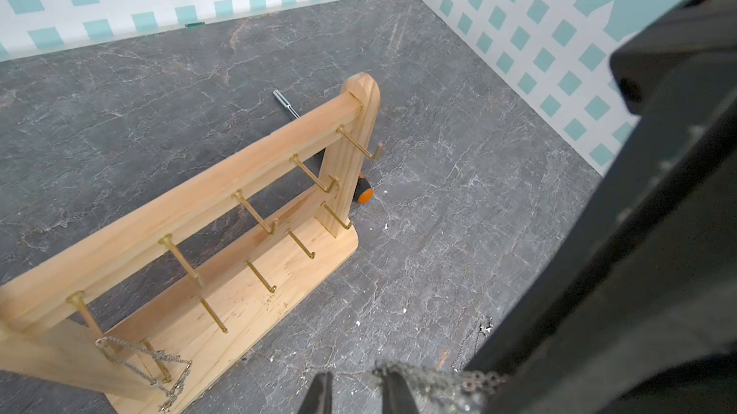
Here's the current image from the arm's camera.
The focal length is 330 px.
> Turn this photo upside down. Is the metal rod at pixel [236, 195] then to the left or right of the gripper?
Right
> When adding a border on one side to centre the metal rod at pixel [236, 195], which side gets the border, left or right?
Left
